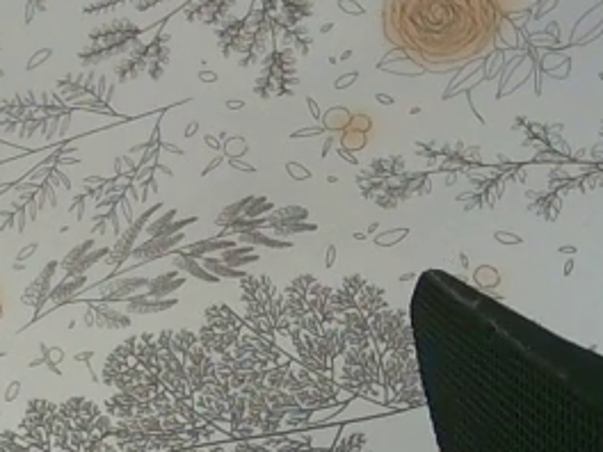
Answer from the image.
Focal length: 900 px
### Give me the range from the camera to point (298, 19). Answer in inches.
12.7 inches

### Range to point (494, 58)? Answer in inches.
12.3 inches

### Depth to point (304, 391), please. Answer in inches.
11.7 inches

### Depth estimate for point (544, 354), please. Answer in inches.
4.4 inches

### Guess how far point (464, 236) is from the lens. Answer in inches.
11.9 inches

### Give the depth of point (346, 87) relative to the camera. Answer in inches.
12.5 inches

